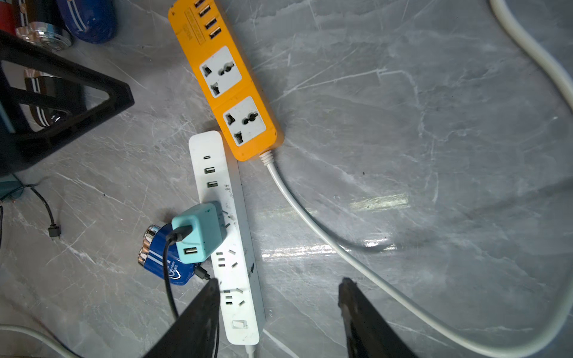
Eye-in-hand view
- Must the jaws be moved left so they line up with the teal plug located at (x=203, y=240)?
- Yep.
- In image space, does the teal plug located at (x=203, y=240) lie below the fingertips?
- Nope.
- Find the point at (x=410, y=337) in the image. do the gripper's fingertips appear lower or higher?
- Higher.
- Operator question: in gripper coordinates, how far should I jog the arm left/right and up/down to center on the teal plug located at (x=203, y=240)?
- Left 6.7 cm and down 3.7 cm.
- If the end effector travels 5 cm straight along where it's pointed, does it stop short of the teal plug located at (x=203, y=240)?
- Yep.
